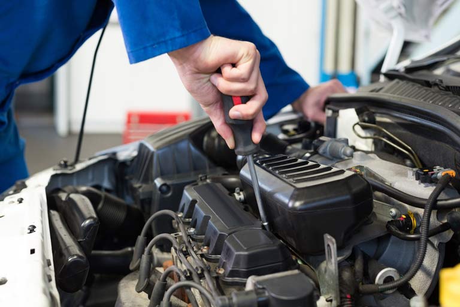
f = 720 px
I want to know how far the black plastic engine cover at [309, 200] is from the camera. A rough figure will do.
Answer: 103cm.
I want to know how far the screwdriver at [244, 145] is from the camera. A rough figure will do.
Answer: 115cm.
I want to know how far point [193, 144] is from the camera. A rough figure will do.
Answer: 157cm.
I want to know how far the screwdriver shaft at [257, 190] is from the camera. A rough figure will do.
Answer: 114cm.
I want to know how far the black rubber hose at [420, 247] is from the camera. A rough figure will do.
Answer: 103cm.
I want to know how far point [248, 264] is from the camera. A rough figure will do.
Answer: 103cm.
